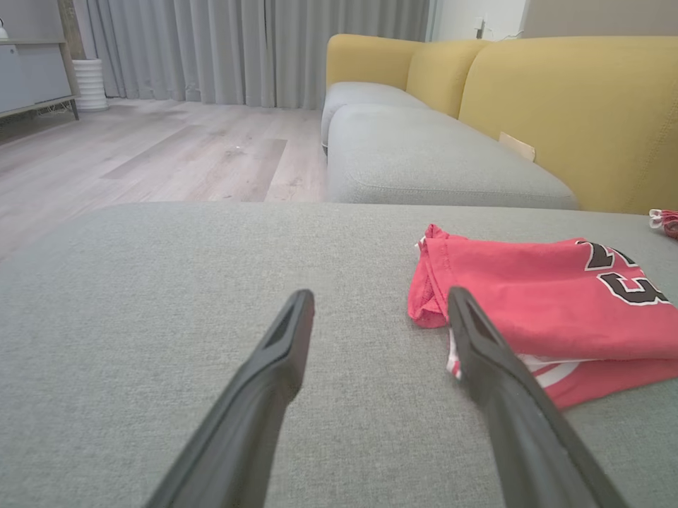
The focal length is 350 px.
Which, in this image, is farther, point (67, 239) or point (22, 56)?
point (22, 56)

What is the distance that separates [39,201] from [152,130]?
4.168ft

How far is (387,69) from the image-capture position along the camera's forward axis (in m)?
2.665

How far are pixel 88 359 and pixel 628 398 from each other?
37.5 centimetres

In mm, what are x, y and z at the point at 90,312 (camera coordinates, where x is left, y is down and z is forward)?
(194, 46, 285)

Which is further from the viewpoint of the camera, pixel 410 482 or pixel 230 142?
pixel 230 142

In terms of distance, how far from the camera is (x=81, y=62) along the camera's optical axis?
2726mm

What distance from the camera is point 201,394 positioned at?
220 millimetres

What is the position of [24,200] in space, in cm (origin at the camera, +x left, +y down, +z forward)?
(117.8, -19.9, 138.3)

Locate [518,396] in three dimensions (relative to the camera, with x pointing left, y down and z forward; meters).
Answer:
(-0.035, 0.028, 0.063)

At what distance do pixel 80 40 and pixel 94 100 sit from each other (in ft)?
1.685

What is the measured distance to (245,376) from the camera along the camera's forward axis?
7.4 centimetres

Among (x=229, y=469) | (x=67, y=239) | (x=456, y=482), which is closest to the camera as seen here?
(x=229, y=469)

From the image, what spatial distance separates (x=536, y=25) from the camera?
151.8 cm

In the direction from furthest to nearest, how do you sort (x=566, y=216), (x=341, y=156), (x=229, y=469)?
(x=341, y=156), (x=566, y=216), (x=229, y=469)

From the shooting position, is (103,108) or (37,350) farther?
(103,108)

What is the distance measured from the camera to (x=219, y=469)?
5.6 centimetres

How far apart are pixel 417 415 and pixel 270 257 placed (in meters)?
0.208

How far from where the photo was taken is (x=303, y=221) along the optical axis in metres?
0.433

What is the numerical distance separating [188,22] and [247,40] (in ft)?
1.727

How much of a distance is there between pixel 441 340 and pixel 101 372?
9.21 inches

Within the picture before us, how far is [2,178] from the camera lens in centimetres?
156.3

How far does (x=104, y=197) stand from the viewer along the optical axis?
1437 mm
